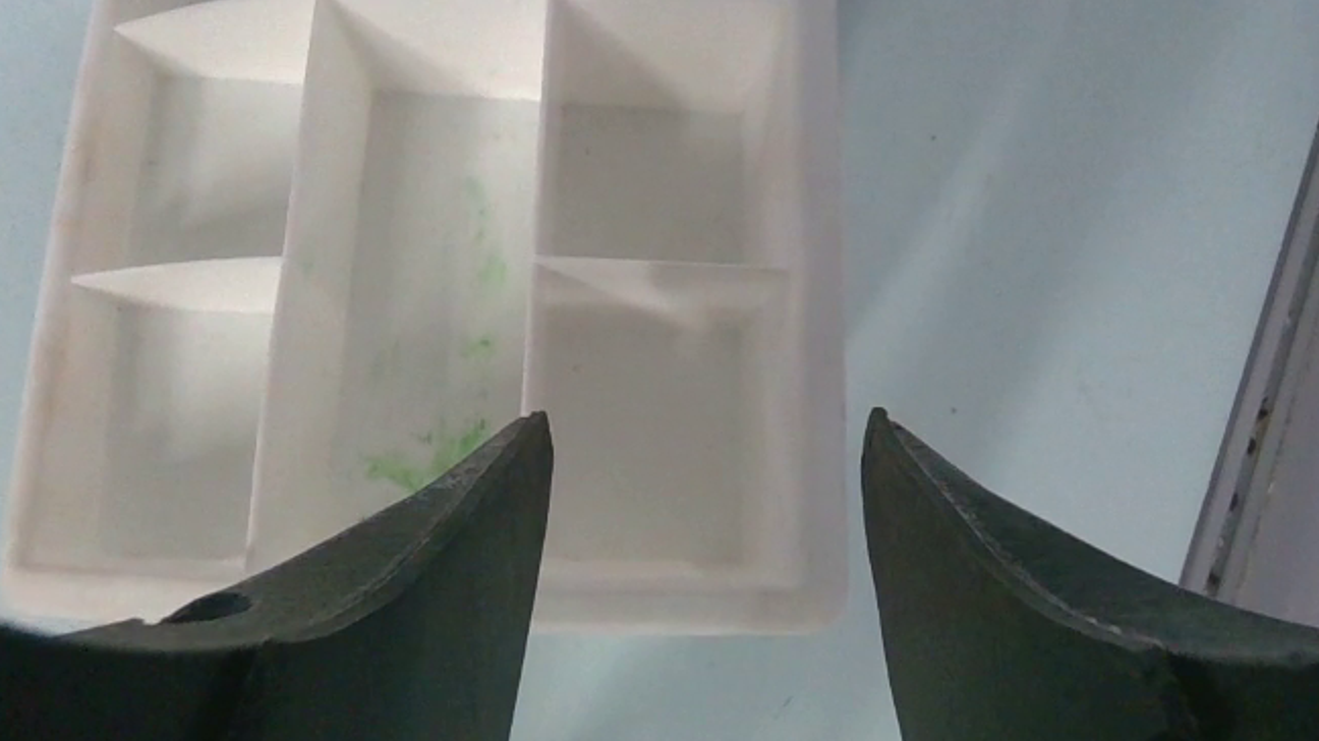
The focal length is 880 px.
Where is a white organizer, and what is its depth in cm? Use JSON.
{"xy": [444, 210], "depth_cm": 22.5}
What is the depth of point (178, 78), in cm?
21.9
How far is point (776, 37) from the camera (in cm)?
20.2
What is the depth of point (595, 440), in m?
0.204
